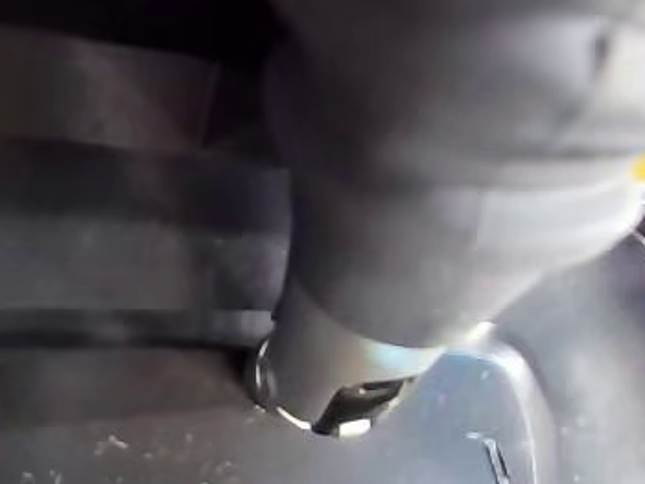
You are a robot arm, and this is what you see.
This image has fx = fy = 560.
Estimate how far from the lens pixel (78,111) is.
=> 11.8 cm.
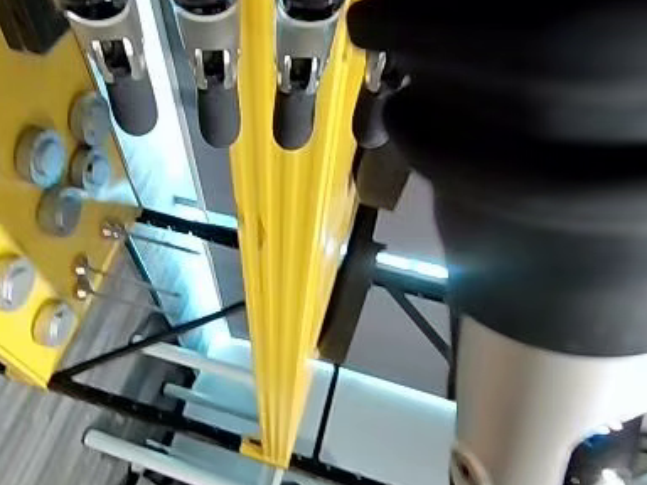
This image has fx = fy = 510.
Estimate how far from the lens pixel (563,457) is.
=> 10.1 cm.
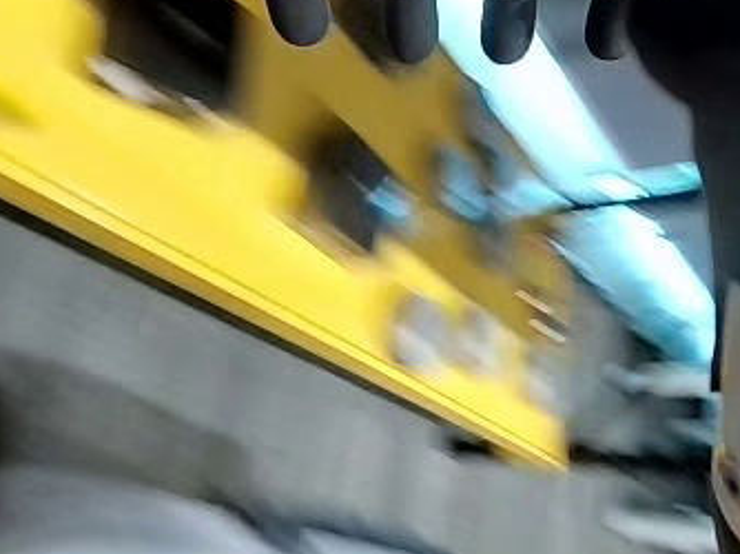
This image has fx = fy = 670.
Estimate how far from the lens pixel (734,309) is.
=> 9.8 cm.
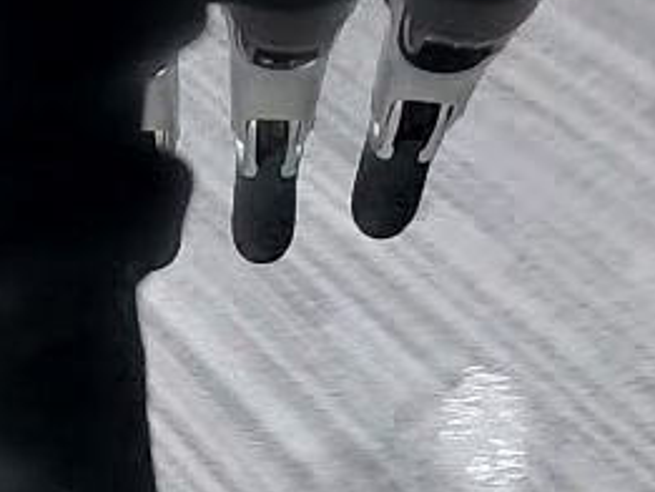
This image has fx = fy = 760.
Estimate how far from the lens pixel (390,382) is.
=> 59.7 cm.
